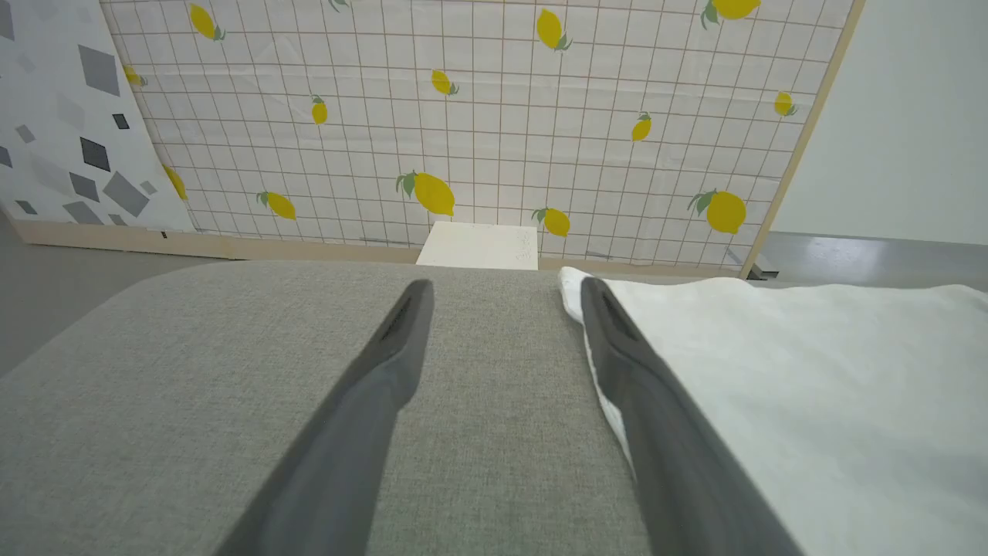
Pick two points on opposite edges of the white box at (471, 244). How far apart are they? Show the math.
Physical span ≈ 22.0 cm
Edges: (426, 242), (537, 249)
Span in the image = sqrt((537 - 426)^2 + (249 - 242)^2) = 111 px
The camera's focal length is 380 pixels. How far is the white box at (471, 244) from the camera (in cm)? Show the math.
Distance = focal length * physical span / span in the image = 380 * 22.0 / 111 = 75.3 cm
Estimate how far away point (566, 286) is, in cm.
27.1
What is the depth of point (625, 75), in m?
0.642
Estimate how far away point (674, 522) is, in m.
0.066
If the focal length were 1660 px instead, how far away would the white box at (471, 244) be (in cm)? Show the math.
Distance = focal length * physical span / span in the image = 1660 * 22.0 / 111 = 329.0 cm
